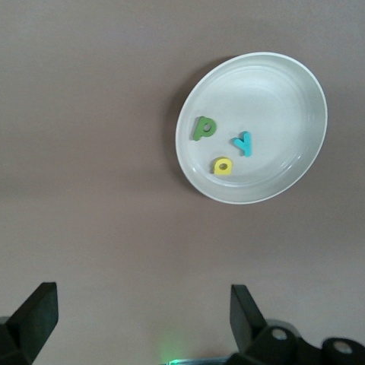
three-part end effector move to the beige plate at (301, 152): 20 cm to the right, 7 cm up, 25 cm forward
